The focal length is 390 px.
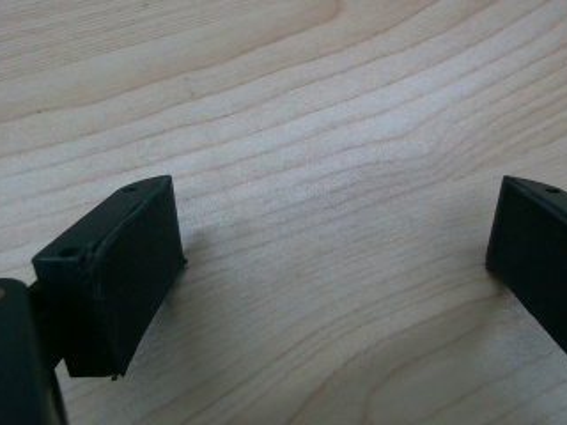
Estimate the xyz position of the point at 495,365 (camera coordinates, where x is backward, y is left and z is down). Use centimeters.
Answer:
(-9.3, -5.4, 3.9)

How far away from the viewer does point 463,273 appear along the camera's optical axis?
0.337 ft

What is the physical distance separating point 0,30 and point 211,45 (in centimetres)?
7.6

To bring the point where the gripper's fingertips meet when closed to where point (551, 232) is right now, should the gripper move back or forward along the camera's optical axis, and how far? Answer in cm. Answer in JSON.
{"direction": "back", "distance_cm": 3.5}

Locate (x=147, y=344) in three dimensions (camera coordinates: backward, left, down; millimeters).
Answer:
(-101, 34, 34)

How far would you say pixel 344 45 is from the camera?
0.447 ft

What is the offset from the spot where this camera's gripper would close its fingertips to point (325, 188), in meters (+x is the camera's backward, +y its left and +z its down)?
(-0.008, 0.000, -0.003)

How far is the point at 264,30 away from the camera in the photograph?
0.461ft

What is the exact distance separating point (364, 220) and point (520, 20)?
0.10m

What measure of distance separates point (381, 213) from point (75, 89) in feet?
0.36

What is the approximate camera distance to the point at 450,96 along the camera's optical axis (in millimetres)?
126

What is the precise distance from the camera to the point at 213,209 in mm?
114

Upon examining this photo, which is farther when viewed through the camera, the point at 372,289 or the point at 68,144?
the point at 68,144

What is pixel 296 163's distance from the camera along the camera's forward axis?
11.9 cm

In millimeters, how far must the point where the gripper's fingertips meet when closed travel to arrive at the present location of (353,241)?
15

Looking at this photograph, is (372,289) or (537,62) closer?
(372,289)

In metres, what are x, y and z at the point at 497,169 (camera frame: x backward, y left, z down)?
(-0.115, -0.066, -0.014)

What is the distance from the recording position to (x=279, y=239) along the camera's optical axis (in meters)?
0.11

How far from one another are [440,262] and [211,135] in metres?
0.08

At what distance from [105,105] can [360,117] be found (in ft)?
0.28

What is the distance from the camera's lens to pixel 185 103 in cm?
12.9

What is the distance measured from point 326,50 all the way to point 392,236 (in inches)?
2.83

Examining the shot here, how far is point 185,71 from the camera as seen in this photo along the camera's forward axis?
13.5cm

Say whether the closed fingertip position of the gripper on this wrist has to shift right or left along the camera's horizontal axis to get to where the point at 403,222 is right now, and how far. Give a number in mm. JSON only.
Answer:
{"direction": "right", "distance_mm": 22}
